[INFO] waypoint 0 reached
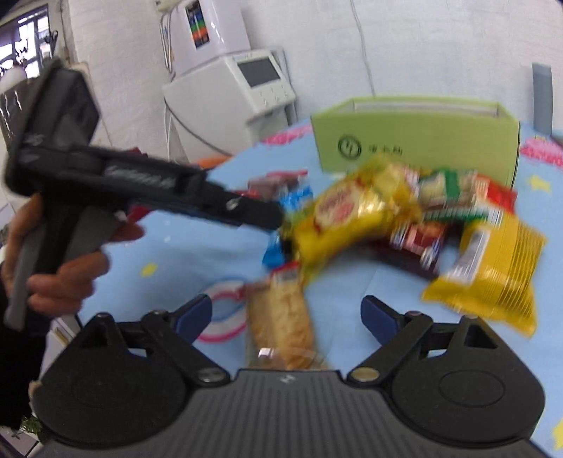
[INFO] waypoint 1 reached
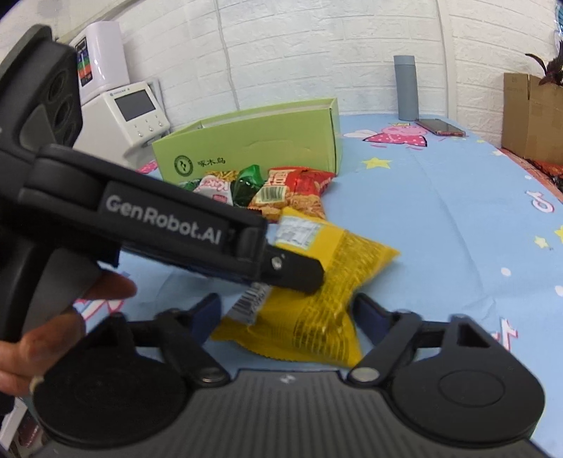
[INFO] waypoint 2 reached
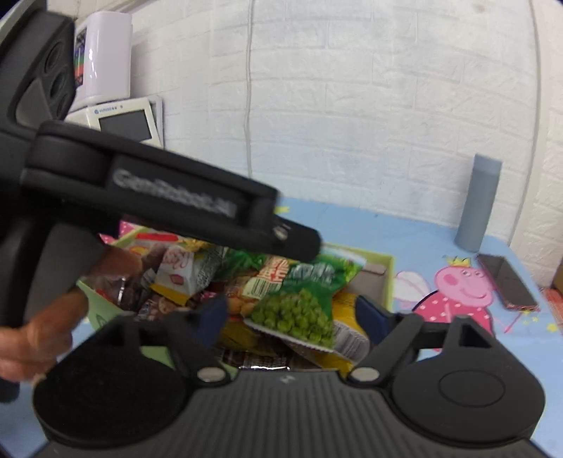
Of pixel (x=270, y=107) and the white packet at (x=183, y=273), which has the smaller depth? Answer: the white packet at (x=183, y=273)
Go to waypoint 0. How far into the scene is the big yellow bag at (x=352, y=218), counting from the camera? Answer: 18.8 cm
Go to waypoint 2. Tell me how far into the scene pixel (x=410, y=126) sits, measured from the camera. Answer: 46.9 cm
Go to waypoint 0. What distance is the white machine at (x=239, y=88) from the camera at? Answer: 68.4 cm
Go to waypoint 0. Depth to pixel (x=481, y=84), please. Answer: 49.4 cm
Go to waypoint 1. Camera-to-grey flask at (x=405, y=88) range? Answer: 56.7 cm
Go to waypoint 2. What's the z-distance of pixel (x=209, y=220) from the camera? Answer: 8.4 cm
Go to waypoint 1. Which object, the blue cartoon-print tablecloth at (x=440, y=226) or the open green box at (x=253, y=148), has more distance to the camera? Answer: the open green box
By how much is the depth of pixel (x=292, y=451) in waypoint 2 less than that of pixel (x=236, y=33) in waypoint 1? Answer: 60.4 cm
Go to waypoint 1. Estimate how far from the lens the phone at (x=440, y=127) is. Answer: 48.9 cm
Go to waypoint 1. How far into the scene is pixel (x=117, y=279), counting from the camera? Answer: 11.1 cm
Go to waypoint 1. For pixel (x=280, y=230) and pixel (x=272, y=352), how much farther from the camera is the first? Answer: 3.9 cm
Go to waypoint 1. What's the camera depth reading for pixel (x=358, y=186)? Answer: 30.5 cm
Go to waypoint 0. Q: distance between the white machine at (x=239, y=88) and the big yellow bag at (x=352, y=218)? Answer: 67.9 cm
